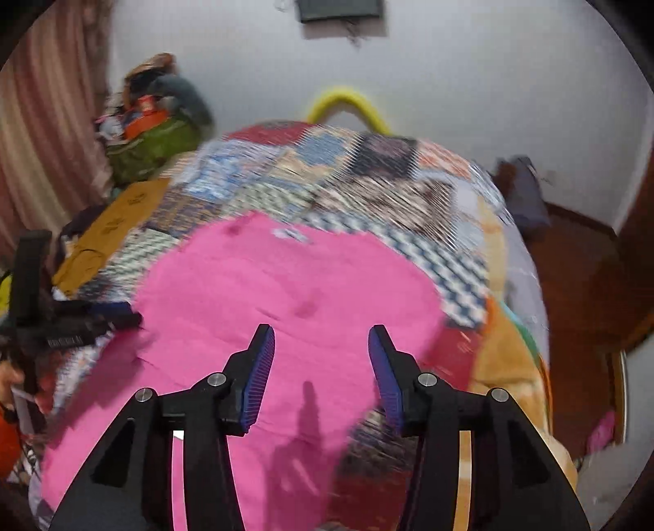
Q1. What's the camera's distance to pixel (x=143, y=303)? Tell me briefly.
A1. That's 26.6 centimetres.

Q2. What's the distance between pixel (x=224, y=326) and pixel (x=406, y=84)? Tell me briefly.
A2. It's about 131.8 centimetres.

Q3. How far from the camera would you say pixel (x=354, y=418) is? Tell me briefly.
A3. Looks like 16.6 centimetres.

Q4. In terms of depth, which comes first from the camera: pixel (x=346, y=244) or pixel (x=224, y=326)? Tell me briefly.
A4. Pretty sure it's pixel (x=224, y=326).

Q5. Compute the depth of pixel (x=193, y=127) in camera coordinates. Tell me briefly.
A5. Roughly 135.1 centimetres from the viewpoint.

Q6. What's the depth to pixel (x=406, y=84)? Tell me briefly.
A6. Maybe 94.2 centimetres.

